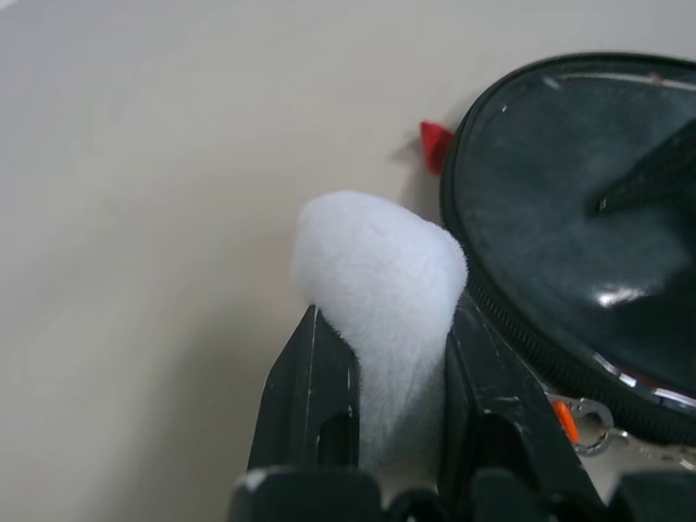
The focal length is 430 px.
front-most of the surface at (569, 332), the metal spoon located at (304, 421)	Not found
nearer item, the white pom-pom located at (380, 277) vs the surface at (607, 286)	The white pom-pom located at (380, 277)
